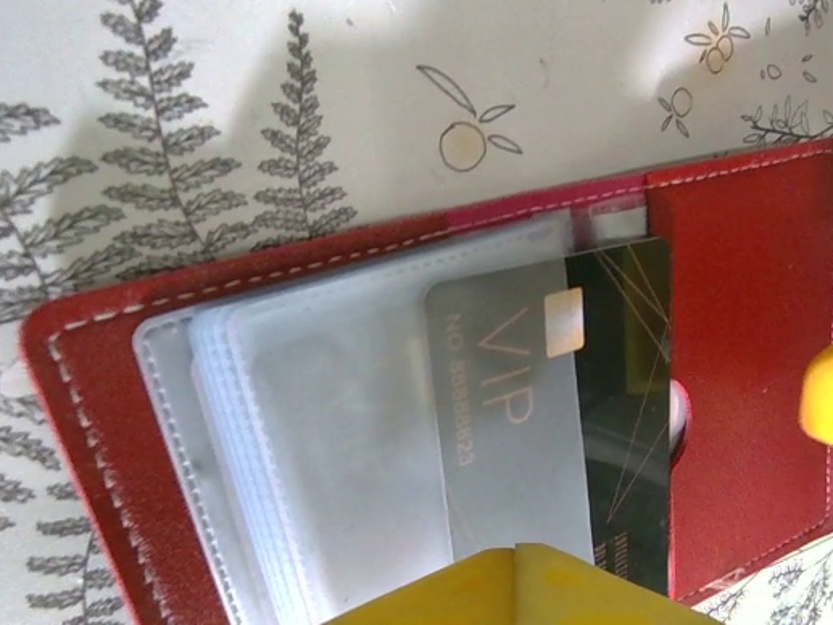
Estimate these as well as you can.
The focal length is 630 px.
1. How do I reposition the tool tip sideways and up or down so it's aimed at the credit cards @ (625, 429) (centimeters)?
2.1 right, then 0.5 up
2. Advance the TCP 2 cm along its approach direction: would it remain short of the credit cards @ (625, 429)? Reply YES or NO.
YES
